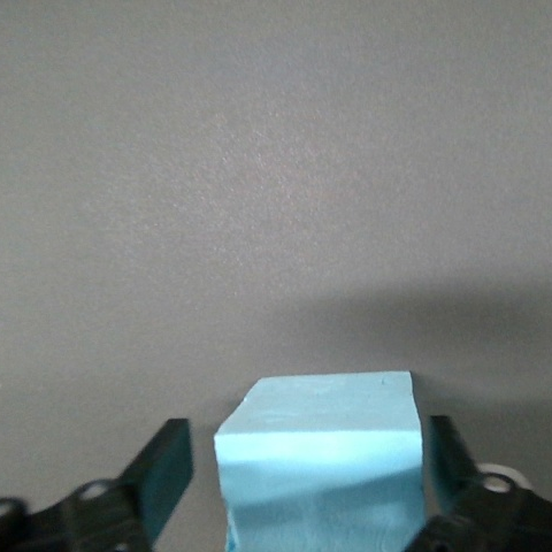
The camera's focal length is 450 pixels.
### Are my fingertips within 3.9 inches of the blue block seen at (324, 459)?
yes

